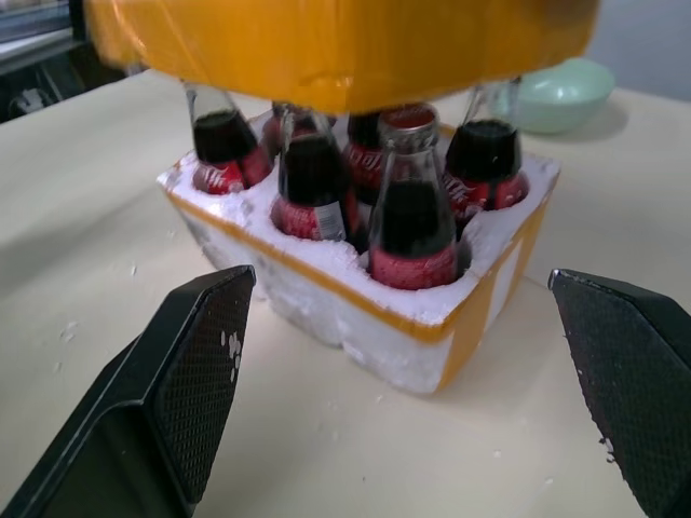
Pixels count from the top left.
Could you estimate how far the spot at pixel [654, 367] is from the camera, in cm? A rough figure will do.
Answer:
around 7 centimetres
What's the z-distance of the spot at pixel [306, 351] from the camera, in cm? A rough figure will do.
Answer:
around 32 centimetres
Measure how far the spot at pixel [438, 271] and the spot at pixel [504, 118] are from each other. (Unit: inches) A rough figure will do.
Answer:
around 4 inches
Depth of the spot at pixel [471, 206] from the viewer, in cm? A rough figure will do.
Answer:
around 27 centimetres
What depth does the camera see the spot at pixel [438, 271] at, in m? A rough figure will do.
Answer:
around 0.23 metres
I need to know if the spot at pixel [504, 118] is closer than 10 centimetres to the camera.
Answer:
no
